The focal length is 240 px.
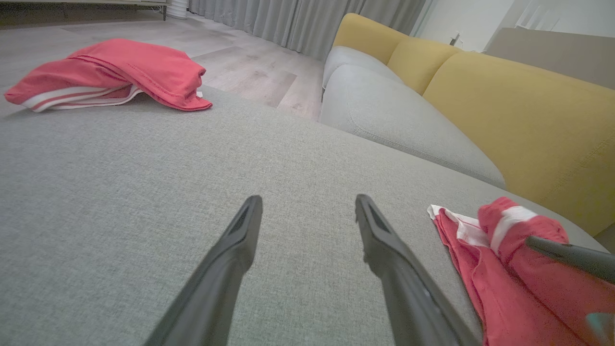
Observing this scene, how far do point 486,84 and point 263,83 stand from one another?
4.513 ft

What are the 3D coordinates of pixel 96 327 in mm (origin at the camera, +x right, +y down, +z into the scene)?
(-121, 82, 127)

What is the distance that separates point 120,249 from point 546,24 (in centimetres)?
226.1

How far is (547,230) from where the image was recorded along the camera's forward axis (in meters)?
0.207

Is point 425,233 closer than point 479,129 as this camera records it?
Yes

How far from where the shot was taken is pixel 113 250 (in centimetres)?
15.7

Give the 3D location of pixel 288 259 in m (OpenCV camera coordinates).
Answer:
(-0.016, 0.062, 0.190)

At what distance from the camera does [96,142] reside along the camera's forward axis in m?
0.224

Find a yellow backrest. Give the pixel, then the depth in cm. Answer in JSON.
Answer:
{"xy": [505, 120], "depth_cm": 83.7}

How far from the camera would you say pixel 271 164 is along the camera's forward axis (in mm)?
276

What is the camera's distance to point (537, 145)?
0.692m

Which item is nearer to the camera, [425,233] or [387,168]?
[425,233]

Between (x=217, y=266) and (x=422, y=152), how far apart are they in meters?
0.682

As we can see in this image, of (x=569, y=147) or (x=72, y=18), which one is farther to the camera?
(x=72, y=18)

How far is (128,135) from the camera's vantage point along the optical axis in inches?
9.61

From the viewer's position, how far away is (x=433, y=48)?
1.620m

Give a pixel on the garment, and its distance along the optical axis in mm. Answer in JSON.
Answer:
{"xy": [505, 289], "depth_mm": 205}

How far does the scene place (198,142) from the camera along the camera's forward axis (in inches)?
10.52

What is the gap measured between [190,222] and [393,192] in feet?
0.789
